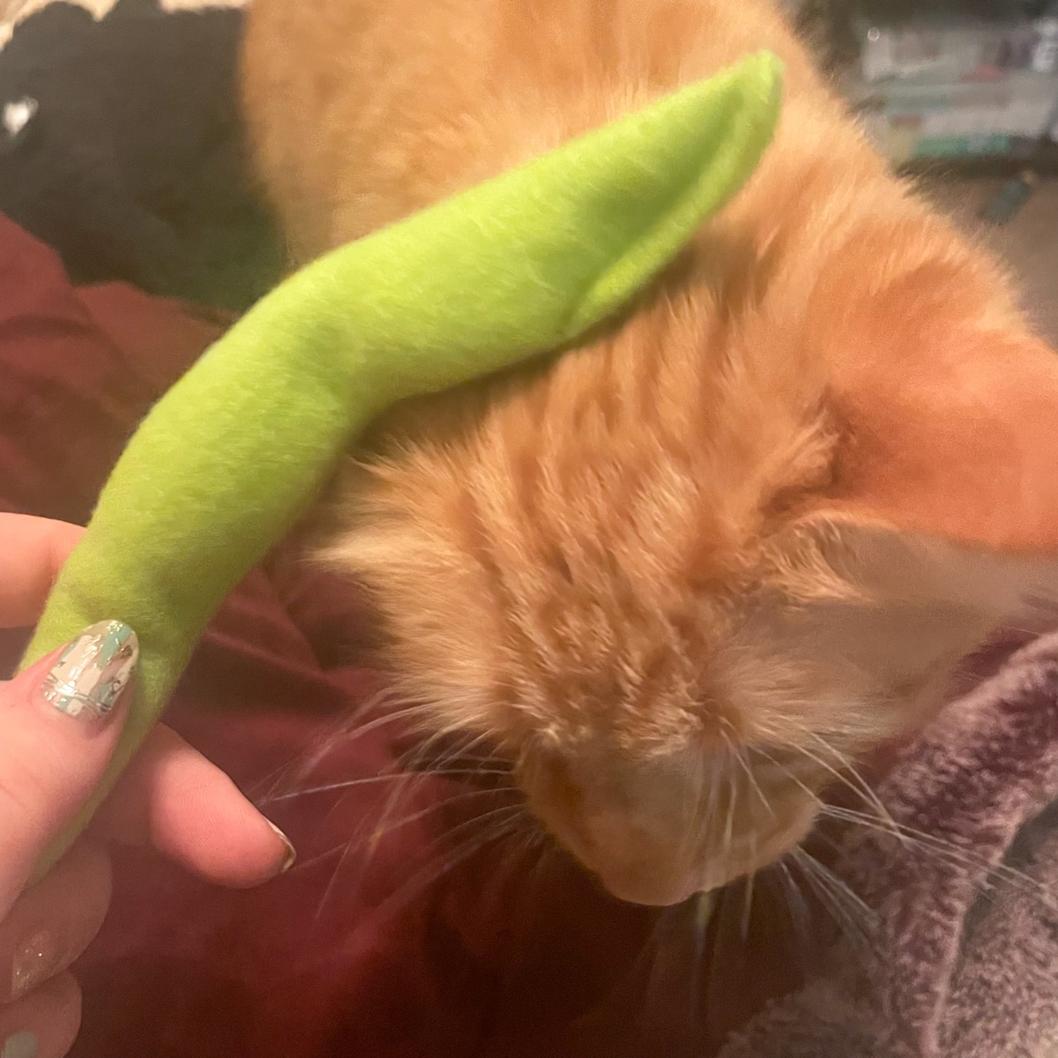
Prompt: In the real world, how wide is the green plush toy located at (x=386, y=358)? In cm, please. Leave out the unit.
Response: 2.5

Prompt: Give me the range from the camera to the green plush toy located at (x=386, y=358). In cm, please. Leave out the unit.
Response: 23.1

